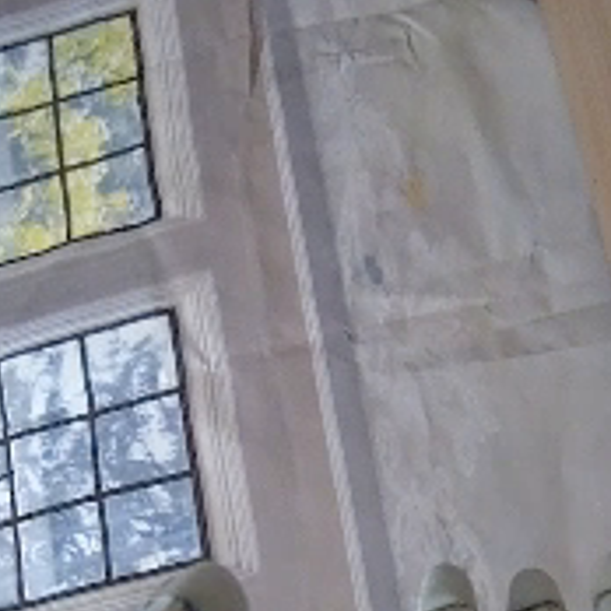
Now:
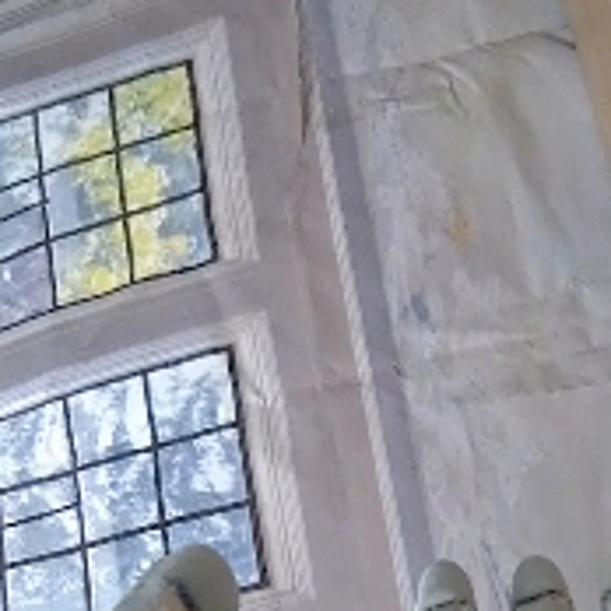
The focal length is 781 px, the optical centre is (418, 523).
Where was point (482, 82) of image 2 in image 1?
[441, 35]
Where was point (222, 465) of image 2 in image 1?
[163, 433]
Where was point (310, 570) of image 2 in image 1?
[255, 543]
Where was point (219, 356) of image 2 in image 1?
[161, 319]
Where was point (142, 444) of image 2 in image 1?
[77, 411]
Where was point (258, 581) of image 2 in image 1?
[199, 555]
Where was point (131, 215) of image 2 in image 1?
[69, 171]
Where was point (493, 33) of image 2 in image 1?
out of view
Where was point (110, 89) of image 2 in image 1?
[49, 38]
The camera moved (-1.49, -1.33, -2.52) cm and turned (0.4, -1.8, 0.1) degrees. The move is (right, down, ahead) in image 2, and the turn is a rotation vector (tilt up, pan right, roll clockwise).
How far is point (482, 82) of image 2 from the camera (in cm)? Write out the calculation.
In image 1: (441, 35)
Lens distortion: small, but non-square pixels can throw off triangulation
Estimated depth ≈ 59.0 cm
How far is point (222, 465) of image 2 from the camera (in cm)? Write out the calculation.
In image 1: (163, 433)
Lens distortion: small, but non-square pixels can throw off triangulation
Estimated depth ≈ 56.0 cm
